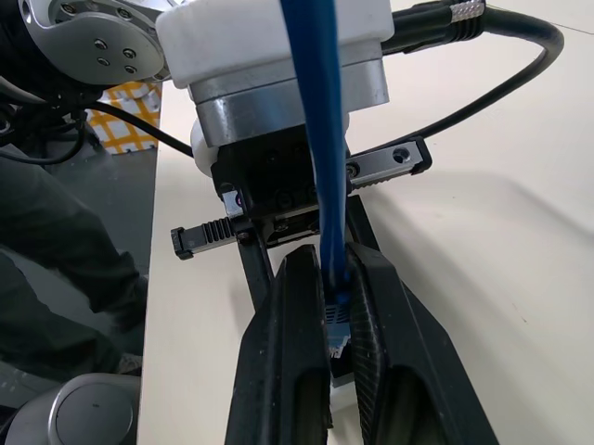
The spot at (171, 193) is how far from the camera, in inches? 10.4 inches
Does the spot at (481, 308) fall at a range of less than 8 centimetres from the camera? no
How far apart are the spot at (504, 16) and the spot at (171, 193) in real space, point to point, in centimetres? 22.4 centimetres
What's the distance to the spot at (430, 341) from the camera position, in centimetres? 6.3 centimetres
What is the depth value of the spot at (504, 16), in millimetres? 97 millimetres
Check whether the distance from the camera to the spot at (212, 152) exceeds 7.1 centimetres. yes
